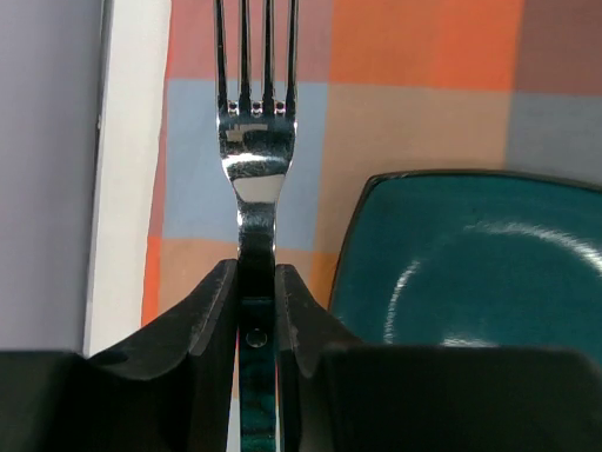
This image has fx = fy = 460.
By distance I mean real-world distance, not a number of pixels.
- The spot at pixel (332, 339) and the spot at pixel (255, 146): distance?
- Around 6.7 cm.
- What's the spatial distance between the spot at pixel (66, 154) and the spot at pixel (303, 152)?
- Around 19.3 cm.
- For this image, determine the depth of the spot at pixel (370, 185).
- Roughly 26.0 cm from the viewpoint.
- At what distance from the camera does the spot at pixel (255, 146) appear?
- The camera is 13.2 cm from the spot at pixel (255, 146).
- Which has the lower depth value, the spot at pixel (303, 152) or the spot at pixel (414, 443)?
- Should be the spot at pixel (414, 443).
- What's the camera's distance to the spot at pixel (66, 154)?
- 34.4 cm, roughly.
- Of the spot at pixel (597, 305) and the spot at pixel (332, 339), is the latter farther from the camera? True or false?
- false
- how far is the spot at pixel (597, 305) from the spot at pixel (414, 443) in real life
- The distance is about 25.8 cm.
